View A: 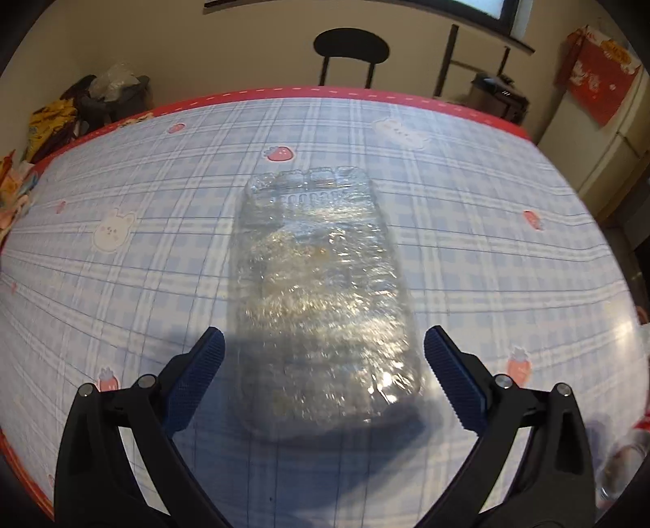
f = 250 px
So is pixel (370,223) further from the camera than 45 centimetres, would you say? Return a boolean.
False

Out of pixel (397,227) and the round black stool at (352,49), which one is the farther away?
The round black stool at (352,49).

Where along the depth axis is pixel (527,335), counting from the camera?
13.8 centimetres.

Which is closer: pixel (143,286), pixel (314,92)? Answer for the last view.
Pixel (143,286).

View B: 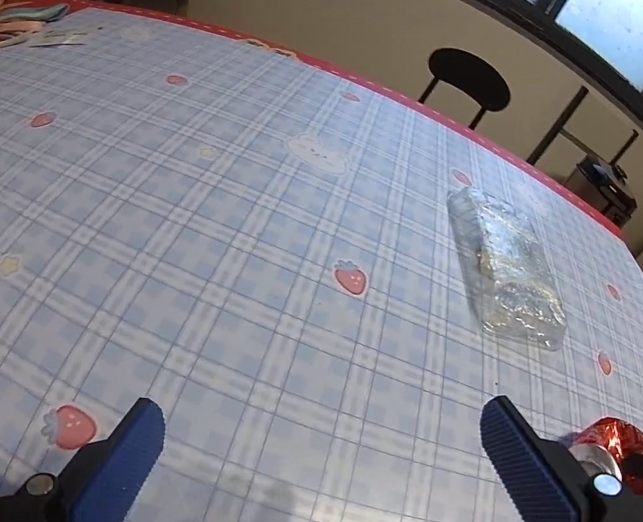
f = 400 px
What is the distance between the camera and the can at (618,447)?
21.3 centimetres.

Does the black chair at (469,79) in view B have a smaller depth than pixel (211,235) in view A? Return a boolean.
False

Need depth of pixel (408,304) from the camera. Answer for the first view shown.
15.3 centimetres.

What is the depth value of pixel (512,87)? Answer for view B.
123.1 centimetres.

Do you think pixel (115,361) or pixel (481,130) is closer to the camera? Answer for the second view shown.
Pixel (115,361).

